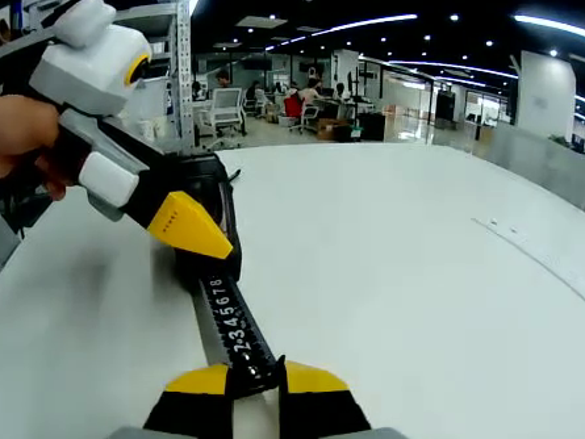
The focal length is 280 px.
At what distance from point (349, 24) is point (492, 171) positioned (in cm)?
539.1

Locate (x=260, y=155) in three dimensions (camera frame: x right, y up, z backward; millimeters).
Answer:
(-61, 126, -538)

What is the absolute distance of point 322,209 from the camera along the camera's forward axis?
0.323 m

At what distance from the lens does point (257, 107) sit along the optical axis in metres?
5.459

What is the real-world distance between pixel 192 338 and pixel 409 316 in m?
0.144

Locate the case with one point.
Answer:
(205,201)

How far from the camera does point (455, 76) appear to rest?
5.199m

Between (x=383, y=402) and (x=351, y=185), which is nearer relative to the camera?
(x=383, y=402)

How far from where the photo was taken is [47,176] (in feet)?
0.431

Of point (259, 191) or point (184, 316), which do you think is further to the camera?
point (259, 191)

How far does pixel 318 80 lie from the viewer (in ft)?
17.425

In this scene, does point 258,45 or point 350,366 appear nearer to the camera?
point 350,366

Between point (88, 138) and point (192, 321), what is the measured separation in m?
0.128

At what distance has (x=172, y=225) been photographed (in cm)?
14.7

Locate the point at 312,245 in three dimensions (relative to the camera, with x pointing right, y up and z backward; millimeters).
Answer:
(18, -23, -251)

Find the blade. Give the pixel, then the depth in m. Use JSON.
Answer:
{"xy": [233, 326], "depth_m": 0.130}

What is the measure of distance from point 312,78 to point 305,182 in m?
5.808

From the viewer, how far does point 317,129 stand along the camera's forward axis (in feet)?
14.157

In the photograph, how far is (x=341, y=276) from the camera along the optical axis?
0.212m
